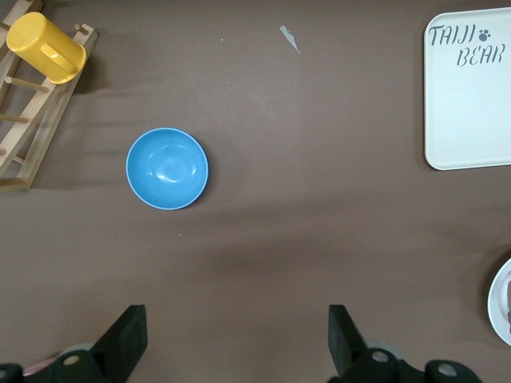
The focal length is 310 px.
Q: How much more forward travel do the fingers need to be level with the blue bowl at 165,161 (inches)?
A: 15.2 inches forward.
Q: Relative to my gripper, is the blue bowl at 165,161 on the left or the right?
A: Left, that's it.
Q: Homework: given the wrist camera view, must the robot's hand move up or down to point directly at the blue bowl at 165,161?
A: Shift up.
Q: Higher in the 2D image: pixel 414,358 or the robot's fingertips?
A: The robot's fingertips are higher in the 2D image.
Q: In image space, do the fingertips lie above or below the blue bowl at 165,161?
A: The fingertips appear below the blue bowl at 165,161 in the picture.
